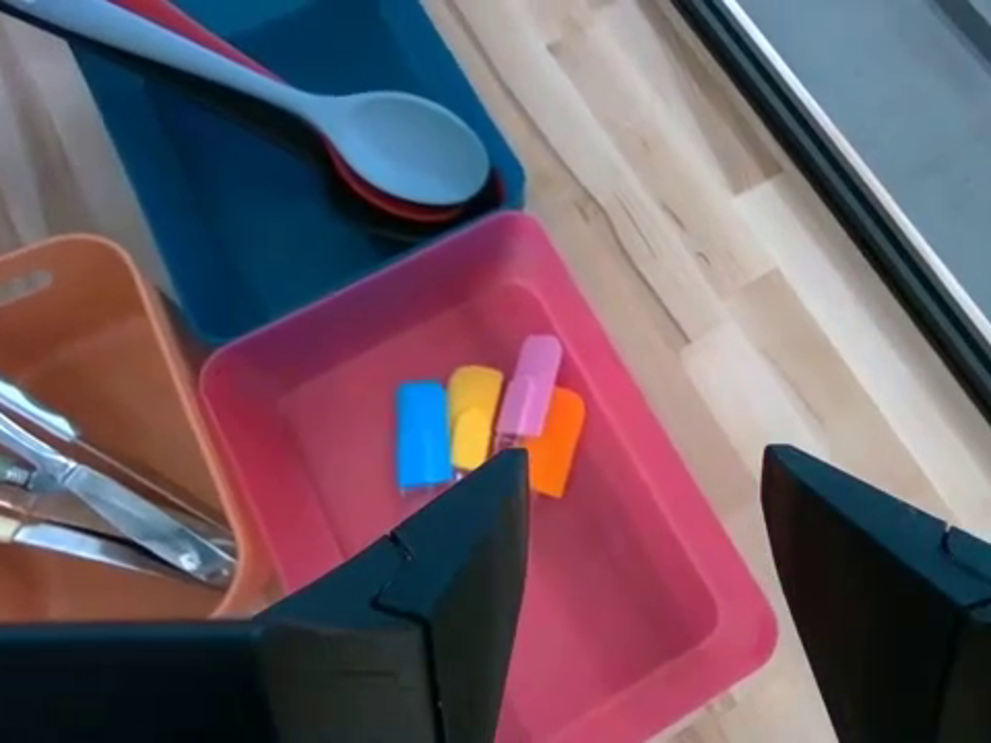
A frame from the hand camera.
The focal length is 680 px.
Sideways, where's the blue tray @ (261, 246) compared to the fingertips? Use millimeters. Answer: 218mm to the left
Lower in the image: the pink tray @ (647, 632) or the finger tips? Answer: the pink tray @ (647, 632)
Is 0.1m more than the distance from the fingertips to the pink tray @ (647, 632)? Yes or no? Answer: no
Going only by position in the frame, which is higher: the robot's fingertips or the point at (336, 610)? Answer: the robot's fingertips
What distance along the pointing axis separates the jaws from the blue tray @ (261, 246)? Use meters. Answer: 0.316m
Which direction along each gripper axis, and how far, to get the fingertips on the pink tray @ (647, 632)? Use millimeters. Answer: 17mm to the right / 204mm down / 190mm forward
